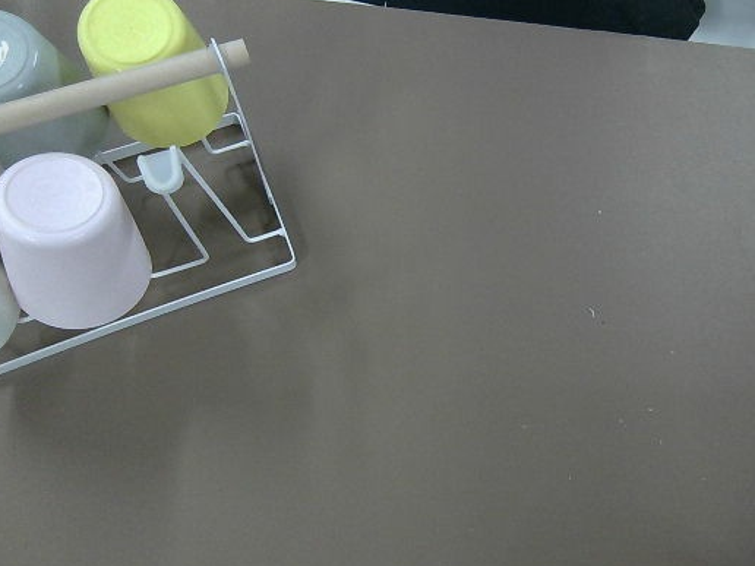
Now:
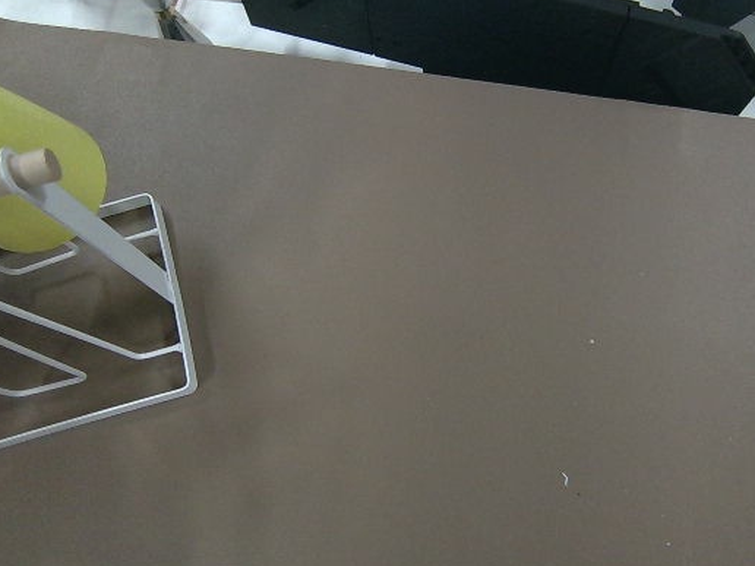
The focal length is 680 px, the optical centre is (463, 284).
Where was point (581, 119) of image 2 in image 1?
[571, 46]
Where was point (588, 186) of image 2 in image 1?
[583, 96]
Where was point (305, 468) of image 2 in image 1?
[392, 319]
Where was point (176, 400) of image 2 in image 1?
[284, 273]
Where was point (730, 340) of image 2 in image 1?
[700, 205]
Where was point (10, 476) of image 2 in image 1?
[150, 343]
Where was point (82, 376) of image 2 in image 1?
[206, 257]
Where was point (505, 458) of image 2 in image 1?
[545, 300]
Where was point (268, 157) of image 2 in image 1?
[326, 82]
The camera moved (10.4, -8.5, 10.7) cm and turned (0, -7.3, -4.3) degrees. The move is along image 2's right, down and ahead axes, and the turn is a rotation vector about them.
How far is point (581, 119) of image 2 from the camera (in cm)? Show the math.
Same point in image 1: (571, 46)
Lens distortion: small
Without the rotation = (571, 46) rotated by (0, 7.3, 4.3) degrees = (680, 51)
Parallax in x = 680 − 581 = 99 px
Pixels from centre = 680 − 463 = 217 px
Depth = (focal length × move right − pixels from centre × move ahead) / parallax = (680 × 10.4 − 217 × 10.7) / 99 = (7072 − 2321.9) / 99 = 4750.1 / 99 = 48.0 cm
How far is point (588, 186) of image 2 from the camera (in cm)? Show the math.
Same point in image 1: (583, 96)
Lens distortion: small
Without the rotation = (583, 96) rotated by (0, 7.3, 4.3) degrees = (689, 103)
Parallax in x = 689 − 588 = 101 px
Pixels from centre = 689 − 463 = 226 px
Depth = (focal length × move right − pixels from centre × move ahead) / parallax = (680 × 10.4 − 226 × 10.7) / 101 = (7072 − 2418.2) / 101 = 4653.8 / 101 = 46.1 cm
